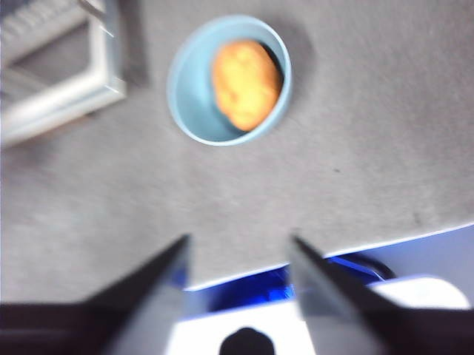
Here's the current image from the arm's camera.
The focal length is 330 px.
will need to grip the smooth orange-brown potato, how wide is it
Roughly is fine. Tell me briefly. Answer: 63 mm, roughly.
Can you estimate how far the smooth orange-brown potato at x=246, y=75 is from the blue bowl at x=196, y=114? Roughly is fine. Tell me briefly. Answer: About 77 mm.
